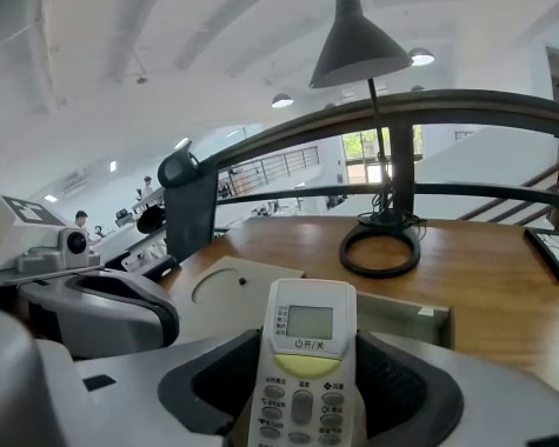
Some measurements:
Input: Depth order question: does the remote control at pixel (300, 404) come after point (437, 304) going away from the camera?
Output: no
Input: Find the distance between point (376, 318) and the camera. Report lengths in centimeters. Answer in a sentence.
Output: Looking through the camera, point (376, 318) is about 16.8 centimeters away.
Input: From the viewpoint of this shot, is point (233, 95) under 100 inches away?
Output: no
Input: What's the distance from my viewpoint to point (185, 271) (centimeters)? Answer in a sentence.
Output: Along the camera's viewing axis, point (185, 271) is 45.4 centimeters out.
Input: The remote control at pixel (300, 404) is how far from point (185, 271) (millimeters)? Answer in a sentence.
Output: As the crow flies, point (185, 271) to the remote control at pixel (300, 404) is 479 millimeters.
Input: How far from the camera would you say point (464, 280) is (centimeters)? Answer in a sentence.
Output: The z-distance from the camera to point (464, 280) is 16.0 centimeters.
